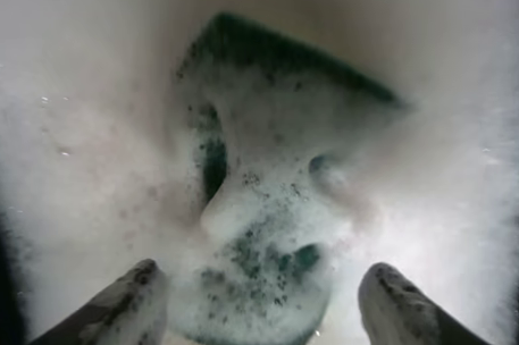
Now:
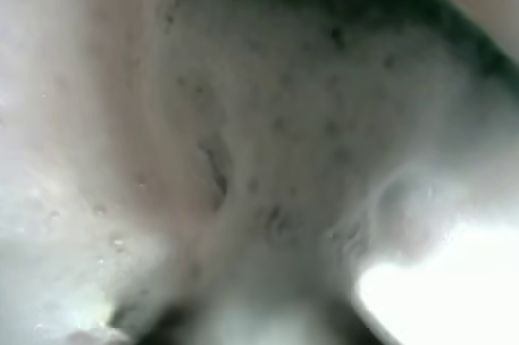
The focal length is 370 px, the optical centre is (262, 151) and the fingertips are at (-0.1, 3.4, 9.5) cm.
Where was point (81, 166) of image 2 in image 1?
[117, 185]
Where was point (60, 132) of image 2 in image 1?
[109, 162]
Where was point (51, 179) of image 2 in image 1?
[99, 194]
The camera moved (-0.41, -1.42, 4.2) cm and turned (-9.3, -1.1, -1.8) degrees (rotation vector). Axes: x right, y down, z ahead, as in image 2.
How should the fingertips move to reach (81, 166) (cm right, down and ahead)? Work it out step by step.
Same point in image 1: (117, 185)
Lens distortion: small
Corrected for the turn = (117, 185) rotated by (9.3, 1.1, 1.8) degrees = (125, 120)
Shift in y = 120 − 166 = -46 px
Pixels from centre = 120 − 151 = -31 px
Depth = (focal length × move down − pixels from centre × move ahead) ÷ shift = (370 × (-1.42) − (-31) × 4.2) ÷ (-46) = (-525.4 − (-130.2)) ÷ (-46) = -395.2 ÷ (-46) = 8.6 cm
Right of the camera = (x − centre x) × depth ÷ focal length = (81 − 262) × 8.6 ÷ 370 = -4.2 cm
Down from the camera = (y − centre y) × depth ÷ focal length = (166 − 151) × 8.6 ÷ 370 = 0.3 cm
Offset = (right, down, depth) − fingertips = (-4.2, 0.3, 8.6) − (-0.1, 3.4, 9.5) = (-4.1, -3.1, -0.9) cm
Is that point where the fingertips would close? no
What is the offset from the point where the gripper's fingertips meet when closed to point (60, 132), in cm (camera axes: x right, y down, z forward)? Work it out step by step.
Same point in image 1: (109, 162)
Lens distortion: small
Corrected for the turn = (109, 162) rotated by (9.3, 1.1, 1.8) degrees = (117, 97)
Shift in x = 117 − 60 = 57 px
Pixels from centre = 117 − 262 = -145 px
Depth = (focal length × move right − pixels from centre × move ahead) ÷ shift = (370 × (-0.41) − (-145) × 4.2) ÷ 57 = (-151.7 − (-609)) ÷ 57 = 457.3 ÷ 57 = 8.0 cm
Right of the camera = (x − centre x) × depth ÷ focal length = (60 − 262) × 8.0 ÷ 370 = -4.4 cm
Down from the camera = (y − centre y) × depth ÷ focal length = (132 − 151) × 8.0 ÷ 370 = -0.4 cm
Offset = (right, down, depth) − fingertips = (-4.4, -0.4, 8.0) − (-0.1, 3.4, 9.5) = (-4.3, -3.8, -1.5) cm
Is that point where the fingertips would close? no
